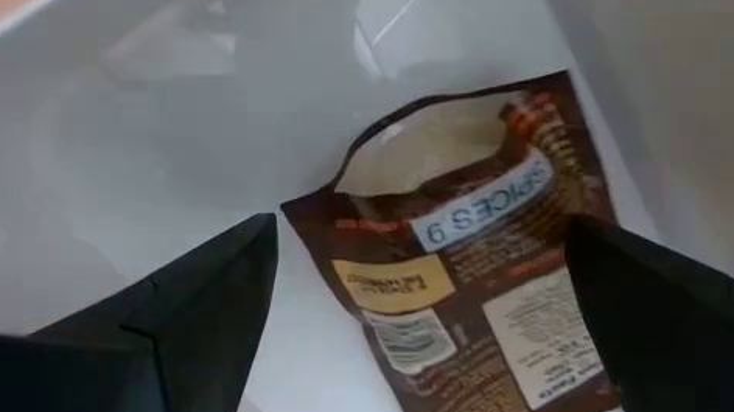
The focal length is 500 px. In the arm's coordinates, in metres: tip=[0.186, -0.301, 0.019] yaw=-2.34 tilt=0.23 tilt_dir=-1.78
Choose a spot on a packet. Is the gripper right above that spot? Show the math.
Packet: pixel (470, 272)
Going straight down, the gripper lands at: (421, 231)
Error right in the picture ≈ 0.011 m
Error up in the picture ≈ -0.011 m
Picture right, in the arm's axes = (cos(yaw), sin(yaw)) = (cos(-2.34), sin(-2.34)) = (-0.696, -0.718)
Picture up, in the arm's axes = (-sin(yaw), cos(yaw)) = (0.718, -0.696)
Move = error right × picture right + error up × picture up = 0.011 × (-0.696, -0.718) + (-0.011) × (0.718, -0.696) = (-0.016, 0.000) m
Goal = tip + move = (0.186, -0.301) + (-0.016, 0.000) = (0.170, -0.301) m
Length of the move = √((-0.016)² + 0.000²) = 0.016 m
Lined up (within 0.02 m)? 0.016 < 0.02, so yes
